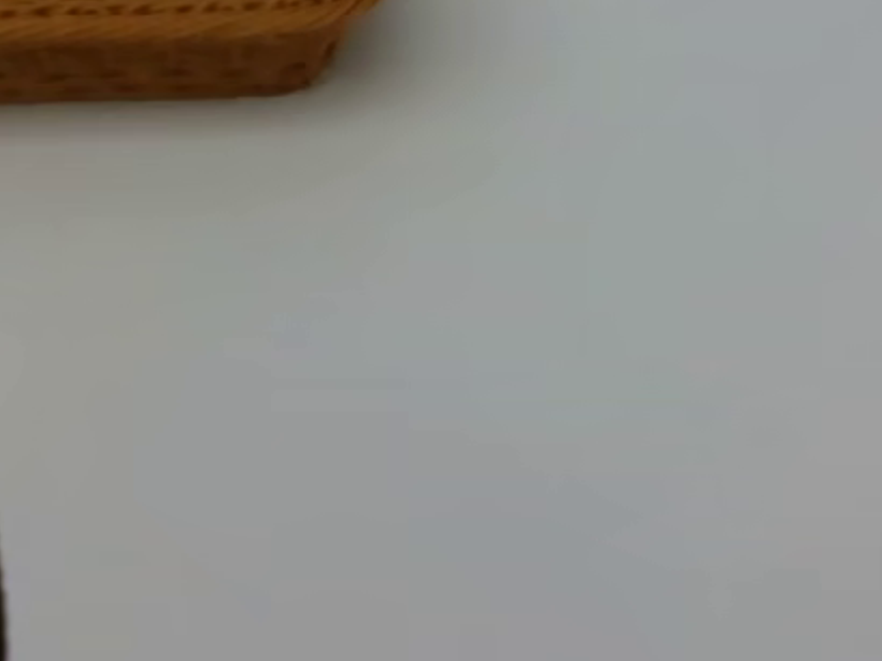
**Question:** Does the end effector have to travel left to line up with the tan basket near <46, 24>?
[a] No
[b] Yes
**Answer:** [b]

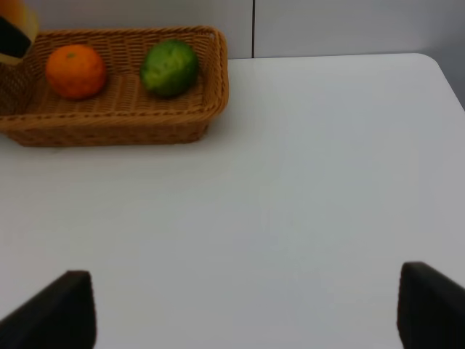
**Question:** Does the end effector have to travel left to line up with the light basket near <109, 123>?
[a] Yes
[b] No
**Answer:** [a]

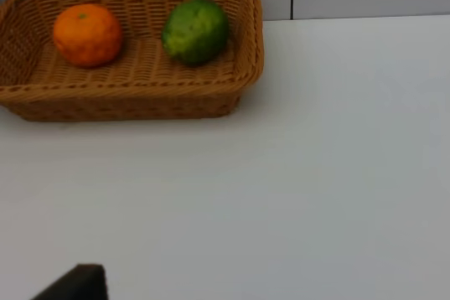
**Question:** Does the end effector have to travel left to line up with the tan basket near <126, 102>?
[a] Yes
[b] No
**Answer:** [a]

